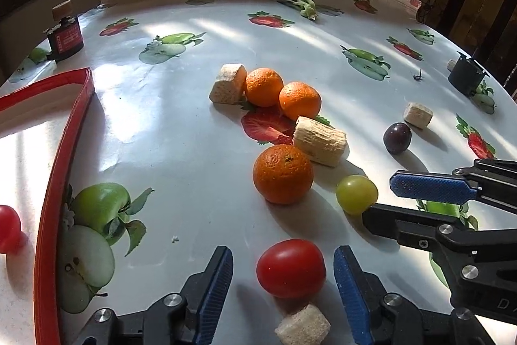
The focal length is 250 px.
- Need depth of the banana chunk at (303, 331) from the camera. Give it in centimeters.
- 10.0 cm
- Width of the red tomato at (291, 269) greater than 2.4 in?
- No
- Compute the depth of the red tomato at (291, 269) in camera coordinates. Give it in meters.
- 0.111 m
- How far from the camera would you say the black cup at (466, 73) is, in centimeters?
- 31.3 cm
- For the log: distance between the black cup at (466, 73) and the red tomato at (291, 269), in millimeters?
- 442 mm
